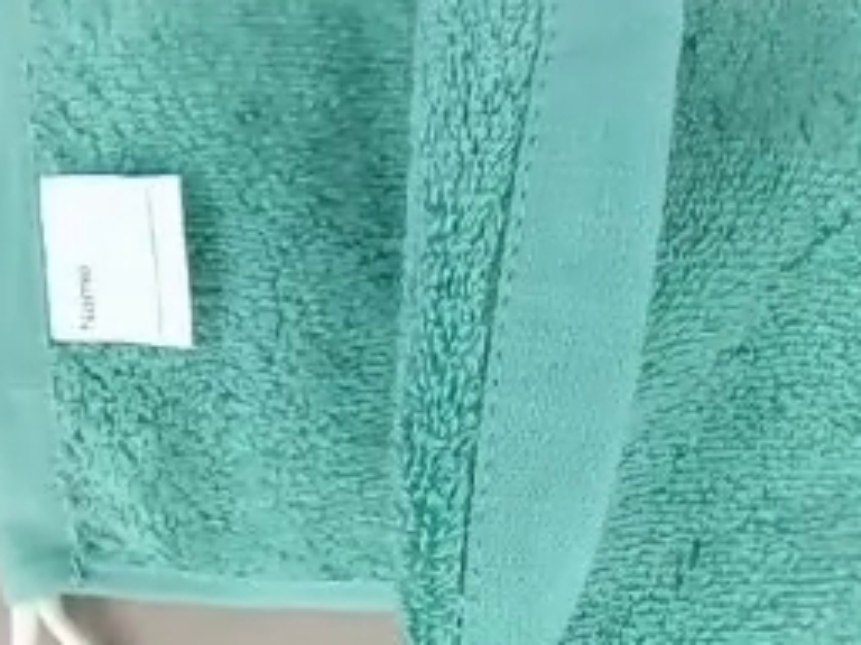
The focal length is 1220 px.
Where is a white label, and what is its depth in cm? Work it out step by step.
Position in the image: (112, 260)
Edge pixels: (117, 176), (117, 344)
Apparent size = 344 - 176 = 168 px
Physical size ≈ 3.1 cm
Distance from the camera = focal length × physical size / apparent size = 1220 × 3.1 / 168 = 22.5 cm
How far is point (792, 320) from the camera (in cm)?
21.8
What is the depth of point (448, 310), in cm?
14.3
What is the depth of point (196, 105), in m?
0.205
